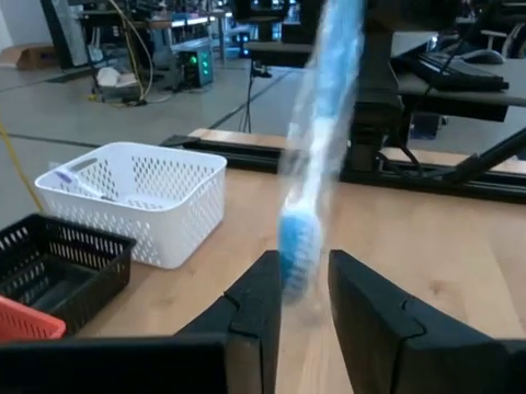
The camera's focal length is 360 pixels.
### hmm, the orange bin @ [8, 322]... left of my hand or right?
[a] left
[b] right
[a]

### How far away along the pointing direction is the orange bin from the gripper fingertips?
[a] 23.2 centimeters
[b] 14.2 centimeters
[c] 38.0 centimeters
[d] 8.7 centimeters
[b]

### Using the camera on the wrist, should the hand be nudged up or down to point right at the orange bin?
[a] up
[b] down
[b]

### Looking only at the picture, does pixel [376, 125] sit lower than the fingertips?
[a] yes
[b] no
[b]

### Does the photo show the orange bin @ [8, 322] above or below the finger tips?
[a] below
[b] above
[a]

